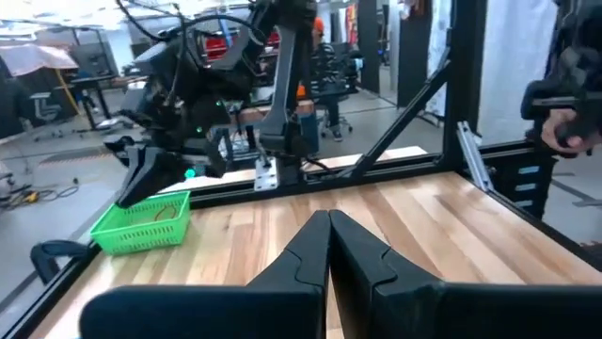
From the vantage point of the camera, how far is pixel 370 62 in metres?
4.74

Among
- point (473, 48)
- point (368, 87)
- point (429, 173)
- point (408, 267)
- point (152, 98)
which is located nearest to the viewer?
point (408, 267)

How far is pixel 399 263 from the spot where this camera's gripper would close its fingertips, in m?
0.04

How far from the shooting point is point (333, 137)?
3562mm

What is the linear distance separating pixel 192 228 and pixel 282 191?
19.7 centimetres

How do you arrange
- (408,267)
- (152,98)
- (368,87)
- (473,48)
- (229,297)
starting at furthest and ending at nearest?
(368,87) > (473,48) > (152,98) > (408,267) > (229,297)

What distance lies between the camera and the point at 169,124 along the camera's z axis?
0.38 meters

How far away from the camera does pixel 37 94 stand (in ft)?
14.67

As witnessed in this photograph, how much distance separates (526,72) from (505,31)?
37.9 cm

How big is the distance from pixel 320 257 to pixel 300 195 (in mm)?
586

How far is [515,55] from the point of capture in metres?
2.32

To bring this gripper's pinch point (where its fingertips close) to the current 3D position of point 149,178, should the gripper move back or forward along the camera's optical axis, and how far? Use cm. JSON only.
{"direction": "forward", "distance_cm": 25.8}

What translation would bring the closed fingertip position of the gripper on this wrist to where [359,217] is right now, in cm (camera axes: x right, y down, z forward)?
(9.3, 6.3, 44.6)

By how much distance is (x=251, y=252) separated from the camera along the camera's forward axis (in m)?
0.49

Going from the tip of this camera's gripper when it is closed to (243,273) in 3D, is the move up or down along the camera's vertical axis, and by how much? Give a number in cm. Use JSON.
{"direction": "down", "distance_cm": 13.1}

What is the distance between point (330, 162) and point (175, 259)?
42.6cm

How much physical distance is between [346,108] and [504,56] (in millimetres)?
2449

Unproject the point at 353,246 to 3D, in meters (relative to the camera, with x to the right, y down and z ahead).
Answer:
(0.012, 0.018, 0.076)

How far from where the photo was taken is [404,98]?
3970 mm

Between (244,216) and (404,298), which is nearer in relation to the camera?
(404,298)

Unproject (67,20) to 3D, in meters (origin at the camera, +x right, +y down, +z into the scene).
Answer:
(-3.245, -2.089, 4.148)

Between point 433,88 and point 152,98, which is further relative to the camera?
point 433,88

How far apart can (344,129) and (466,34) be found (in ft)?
10.42

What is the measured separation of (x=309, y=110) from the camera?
1640 mm

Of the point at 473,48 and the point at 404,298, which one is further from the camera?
the point at 473,48

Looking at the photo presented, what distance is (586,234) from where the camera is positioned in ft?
5.49

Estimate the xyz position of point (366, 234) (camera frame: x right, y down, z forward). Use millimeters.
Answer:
(17, 17, 82)
